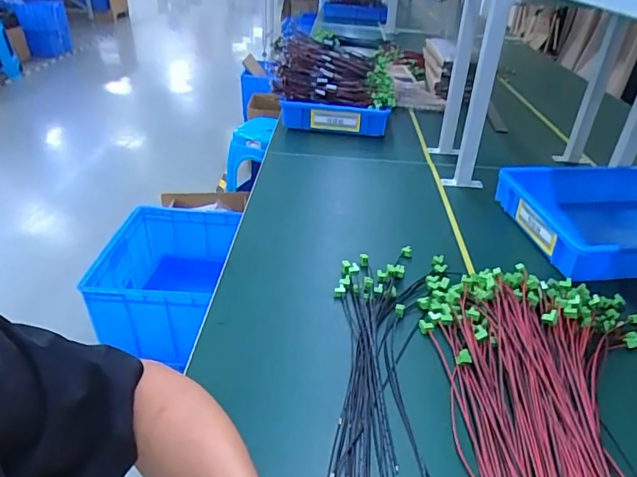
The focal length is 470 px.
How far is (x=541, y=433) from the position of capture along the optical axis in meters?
0.479

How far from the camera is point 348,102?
1184mm

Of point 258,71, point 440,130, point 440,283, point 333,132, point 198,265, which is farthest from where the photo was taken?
point 258,71

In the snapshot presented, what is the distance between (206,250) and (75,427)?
104.3 centimetres

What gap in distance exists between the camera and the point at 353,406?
1.726 ft

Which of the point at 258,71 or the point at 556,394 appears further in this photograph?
the point at 258,71

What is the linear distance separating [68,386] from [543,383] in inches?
18.87

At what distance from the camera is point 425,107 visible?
4.891 ft

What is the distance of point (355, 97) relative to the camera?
120.2 cm

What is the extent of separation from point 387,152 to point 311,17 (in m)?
1.570

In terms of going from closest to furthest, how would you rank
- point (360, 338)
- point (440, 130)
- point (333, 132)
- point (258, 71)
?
point (360, 338), point (333, 132), point (440, 130), point (258, 71)

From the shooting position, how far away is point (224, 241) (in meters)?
1.358

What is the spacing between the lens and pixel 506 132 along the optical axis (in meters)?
1.364

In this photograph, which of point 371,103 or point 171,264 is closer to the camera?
point 371,103

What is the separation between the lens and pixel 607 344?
2.008ft

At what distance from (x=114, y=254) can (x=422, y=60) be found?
4.128 ft

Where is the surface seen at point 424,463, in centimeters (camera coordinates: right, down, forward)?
(10.8, 23.0, 46.9)

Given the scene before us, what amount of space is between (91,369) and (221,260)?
1.029 m

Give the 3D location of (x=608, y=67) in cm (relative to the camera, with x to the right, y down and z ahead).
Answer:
(74.1, -43.8, 117.9)

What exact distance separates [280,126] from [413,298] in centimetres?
63.2

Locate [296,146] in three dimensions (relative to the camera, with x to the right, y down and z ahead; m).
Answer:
(-0.052, -0.217, 1.117)

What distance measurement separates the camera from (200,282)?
1.427 m

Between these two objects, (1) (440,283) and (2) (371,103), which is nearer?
(1) (440,283)
